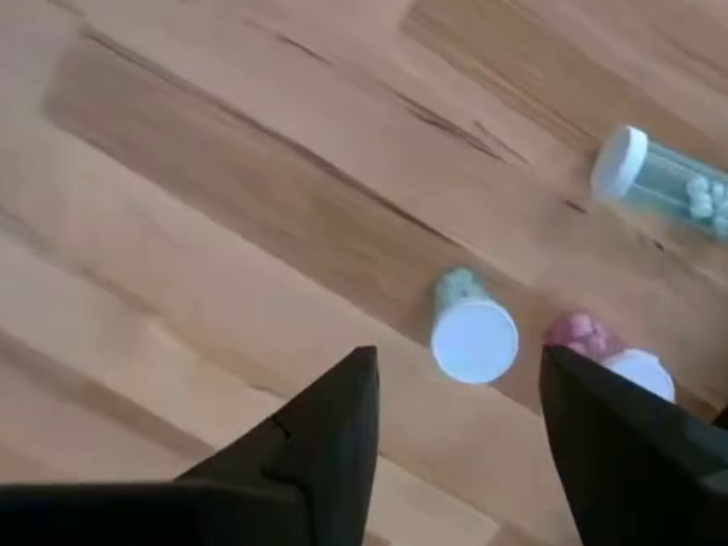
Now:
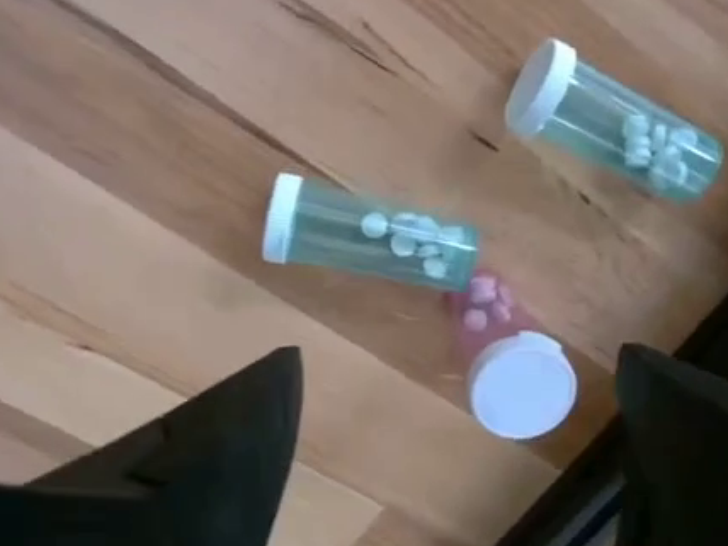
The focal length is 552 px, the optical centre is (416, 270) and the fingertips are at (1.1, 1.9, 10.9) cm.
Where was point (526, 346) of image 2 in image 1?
[630, 359]
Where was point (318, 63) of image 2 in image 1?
[442, 155]
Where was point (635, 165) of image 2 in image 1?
[700, 217]
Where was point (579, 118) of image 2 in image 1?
[652, 184]
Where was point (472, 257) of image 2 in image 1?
[569, 300]
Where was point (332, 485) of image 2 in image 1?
[456, 504]
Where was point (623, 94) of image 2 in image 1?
[686, 162]
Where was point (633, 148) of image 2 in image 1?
[697, 204]
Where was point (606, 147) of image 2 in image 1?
[676, 204]
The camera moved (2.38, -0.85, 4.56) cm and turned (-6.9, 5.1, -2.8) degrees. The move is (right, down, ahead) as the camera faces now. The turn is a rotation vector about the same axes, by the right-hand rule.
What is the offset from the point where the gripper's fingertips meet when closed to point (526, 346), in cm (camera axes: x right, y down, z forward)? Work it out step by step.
Same point in image 1: (630, 359)
Lens distortion: small
Without the rotation = (630, 359) rotated by (6.9, -5.1, 2.8) degrees = (570, 299)
Shift in y = 299 - 346 = -47 px
Pixels from centre = 299 - 270 = 29 px
Depth = (focal length * move down - pixels from centre * move ahead) / shift = (552 * (-0.85) - 29 * 4.56) / (-47) = (-469.2 - 132.24) / (-47) = -601.44 / (-47) = 12.8 cm
Right of the camera = (x - centre x) * depth / focal length = (526 - 416) * 12.8 / 552 = 2.6 cm
Down from the camera = (y - centre y) * depth / focal length = (346 - 270) * 12.8 / 552 = 1.8 cm
Offset = (right, down, depth) - fingertips = (2.6, 1.8, 12.8) - (1.1, 1.9, 10.9) = (1.5, -0.1, 1.9) cm
Would the fingertips close on that exact spot? no
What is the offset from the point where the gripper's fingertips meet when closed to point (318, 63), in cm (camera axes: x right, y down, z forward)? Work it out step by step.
Same point in image 1: (442, 155)
Lens distortion: small
Without the rotation = (442, 155) rotated by (6.9, -5.1, 2.8) degrees = (400, 84)
Shift in x = 400 - 318 = 82 px
Pixels from centre = 400 - 416 = -16 px
Depth = (focal length * move right - pixels from centre * move ahead) / shift = (552 * 2.38 - (-16) * 4.56) / 82 = (1313.76 - (-72.96)) / 82 = 1386.72 / 82 = 16.9 cm
Right of the camera = (x - centre x) * depth / focal length = (318 - 416) * 16.9 / 552 = -3.0 cm
Down from the camera = (y - centre y) * depth / focal length = (63 - 270) * 16.9 / 552 = -6.3 cm
Offset = (right, down, depth) - fingertips = (-3.0, -6.3, 16.9) - (1.1, 1.9, 10.9) = (-4.1, -8.2, 6.0) cm
Would the fingertips close on that exact spot? no
